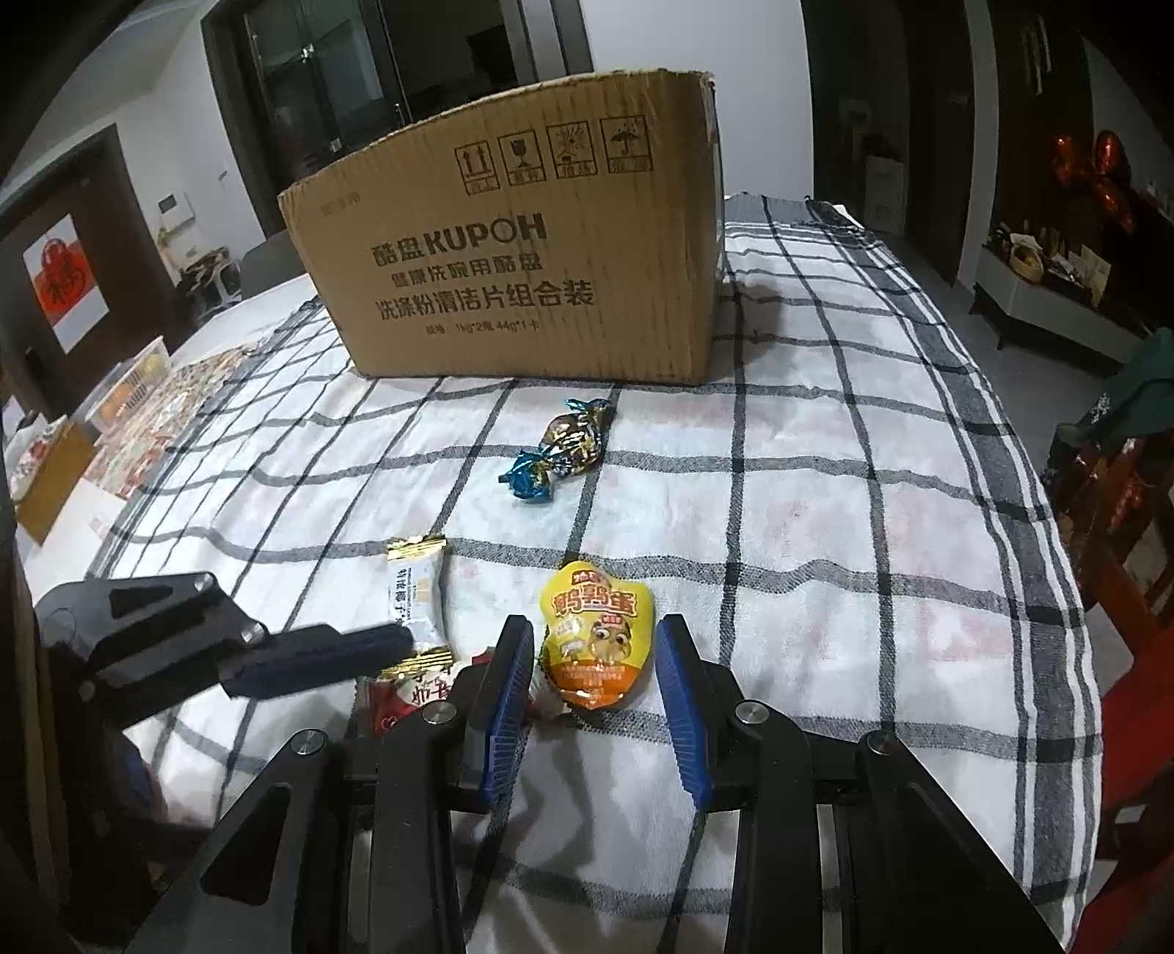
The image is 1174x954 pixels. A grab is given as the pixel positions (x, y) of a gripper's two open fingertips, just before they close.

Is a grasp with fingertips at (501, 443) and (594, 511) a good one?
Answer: Yes

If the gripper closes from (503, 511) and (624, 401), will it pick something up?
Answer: No

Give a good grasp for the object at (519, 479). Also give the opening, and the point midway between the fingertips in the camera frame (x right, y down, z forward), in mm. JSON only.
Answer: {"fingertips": [[510, 442], [643, 462]], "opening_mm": 63, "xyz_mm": [-9, -23, 191]}

